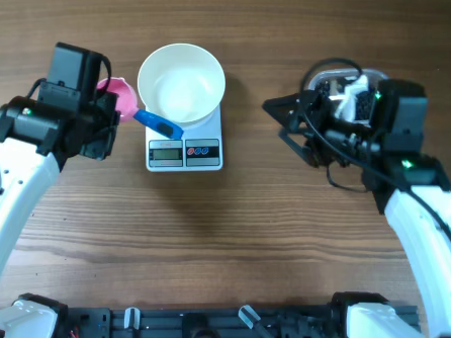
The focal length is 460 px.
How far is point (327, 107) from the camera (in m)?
0.658
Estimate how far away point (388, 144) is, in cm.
58.8
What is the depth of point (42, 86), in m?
0.545
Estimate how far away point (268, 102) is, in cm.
71.4
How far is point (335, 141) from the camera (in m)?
0.658
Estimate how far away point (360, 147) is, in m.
0.644
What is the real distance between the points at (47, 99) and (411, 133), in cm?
45.2
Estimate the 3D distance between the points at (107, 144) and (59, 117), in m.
0.185
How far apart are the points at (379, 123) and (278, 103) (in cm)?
15.2
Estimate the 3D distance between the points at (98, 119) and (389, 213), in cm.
38.5
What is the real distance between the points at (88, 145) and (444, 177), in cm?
46.3
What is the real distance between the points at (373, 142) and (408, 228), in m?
0.149
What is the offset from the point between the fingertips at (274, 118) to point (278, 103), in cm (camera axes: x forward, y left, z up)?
-5.0, 0.5, 1.9
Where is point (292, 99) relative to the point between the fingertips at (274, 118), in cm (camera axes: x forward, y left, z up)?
-6.7, -1.2, 2.3
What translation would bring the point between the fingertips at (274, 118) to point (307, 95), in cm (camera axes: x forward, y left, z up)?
-8.7, -2.9, 2.7
